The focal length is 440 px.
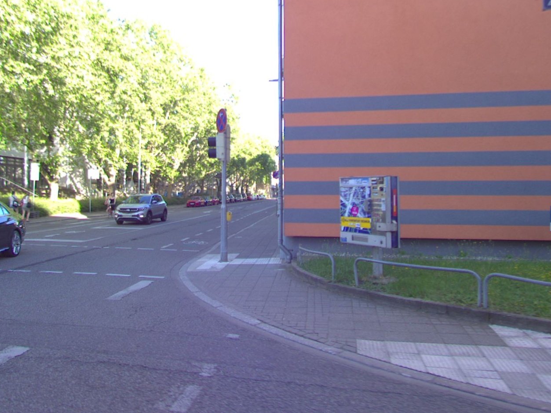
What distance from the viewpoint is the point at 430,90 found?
8996mm

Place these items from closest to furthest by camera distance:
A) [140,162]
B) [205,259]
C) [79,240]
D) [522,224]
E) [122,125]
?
[522,224]
[205,259]
[79,240]
[122,125]
[140,162]

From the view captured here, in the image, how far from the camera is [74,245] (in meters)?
13.6

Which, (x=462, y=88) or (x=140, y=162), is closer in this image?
(x=462, y=88)

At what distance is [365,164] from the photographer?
29.9 feet

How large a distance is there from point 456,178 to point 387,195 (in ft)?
10.5

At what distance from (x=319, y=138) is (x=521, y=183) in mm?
3887

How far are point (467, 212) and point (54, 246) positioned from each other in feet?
38.0

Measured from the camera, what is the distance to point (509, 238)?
899 centimetres

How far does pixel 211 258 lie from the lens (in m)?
11.5

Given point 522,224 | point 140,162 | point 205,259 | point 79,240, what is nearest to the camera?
point 522,224

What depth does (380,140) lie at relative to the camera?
910cm

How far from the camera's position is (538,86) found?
29.1ft

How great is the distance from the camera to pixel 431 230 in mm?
8936

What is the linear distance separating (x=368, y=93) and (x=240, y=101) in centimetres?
4930

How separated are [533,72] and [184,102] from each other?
152 ft

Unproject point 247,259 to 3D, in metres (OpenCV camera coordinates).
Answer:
(-0.71, 1.27, 11.03)

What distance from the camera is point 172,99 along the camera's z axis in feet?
145

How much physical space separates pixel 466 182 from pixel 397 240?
11.0 ft

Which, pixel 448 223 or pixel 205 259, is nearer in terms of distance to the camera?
pixel 448 223

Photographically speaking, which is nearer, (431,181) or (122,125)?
(431,181)

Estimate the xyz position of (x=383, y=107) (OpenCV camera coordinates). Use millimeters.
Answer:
(2156, -1957, 9072)

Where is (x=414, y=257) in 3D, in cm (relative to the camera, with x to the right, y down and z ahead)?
(271, 97, 905)
